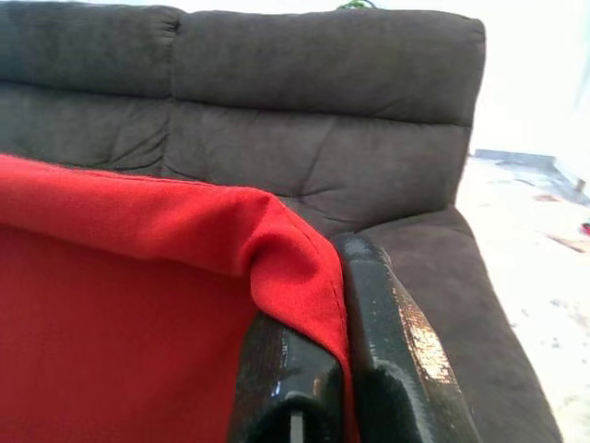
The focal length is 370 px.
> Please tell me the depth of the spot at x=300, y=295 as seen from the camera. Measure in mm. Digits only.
62
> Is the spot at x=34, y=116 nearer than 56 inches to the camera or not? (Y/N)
Y
